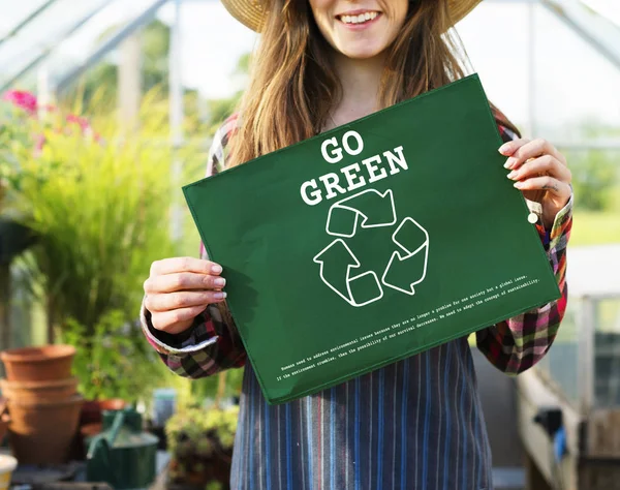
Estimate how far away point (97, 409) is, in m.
2.918
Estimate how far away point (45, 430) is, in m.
2.545
